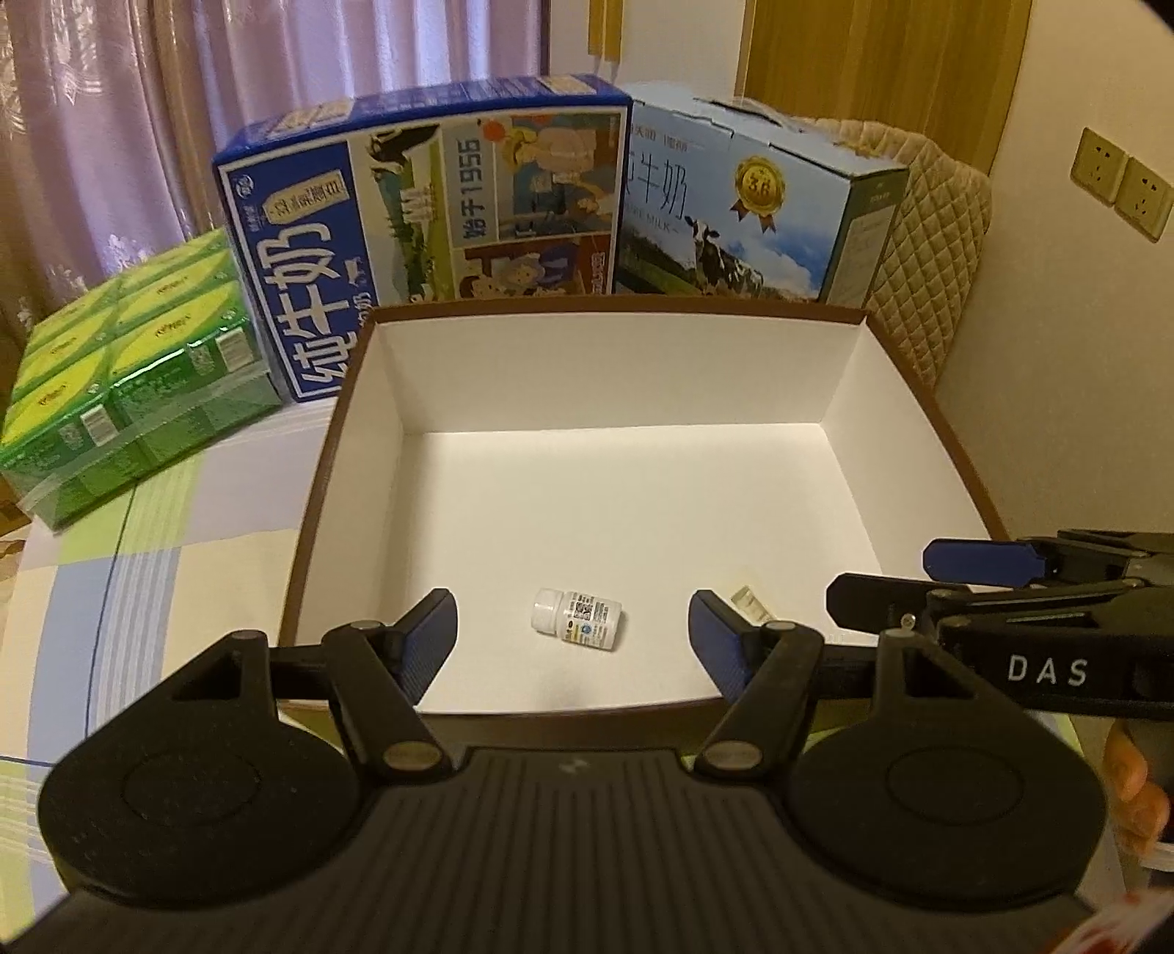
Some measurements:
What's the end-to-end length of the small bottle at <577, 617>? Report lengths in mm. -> About 47 mm, I think.
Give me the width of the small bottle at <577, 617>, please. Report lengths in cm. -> Somewhere near 2.8 cm.
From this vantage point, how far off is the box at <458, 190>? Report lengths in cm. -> 32.7 cm.
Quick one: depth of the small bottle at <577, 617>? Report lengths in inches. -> About 11.4 in.
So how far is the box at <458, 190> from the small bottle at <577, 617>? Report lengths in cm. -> 27.9 cm
